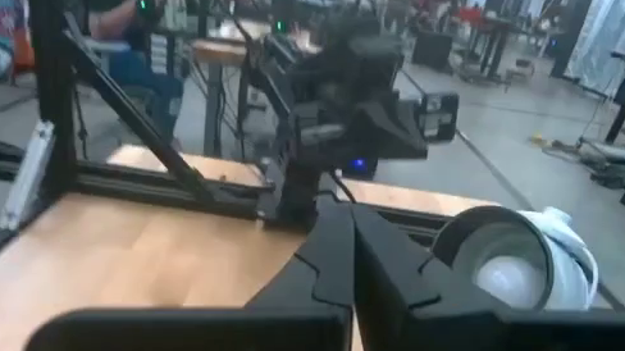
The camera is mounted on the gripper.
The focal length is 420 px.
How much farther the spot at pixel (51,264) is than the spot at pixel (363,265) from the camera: forty centimetres.
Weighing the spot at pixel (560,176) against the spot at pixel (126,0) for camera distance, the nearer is the spot at pixel (126,0).
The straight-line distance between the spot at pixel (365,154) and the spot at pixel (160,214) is thirty-five centimetres.
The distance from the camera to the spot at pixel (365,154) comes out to forty-one centimetres.
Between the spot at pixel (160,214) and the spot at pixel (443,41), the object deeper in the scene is the spot at pixel (443,41).
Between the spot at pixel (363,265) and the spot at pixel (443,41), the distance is five hundred six centimetres.
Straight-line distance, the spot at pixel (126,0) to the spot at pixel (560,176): three hundred twenty-nine centimetres.
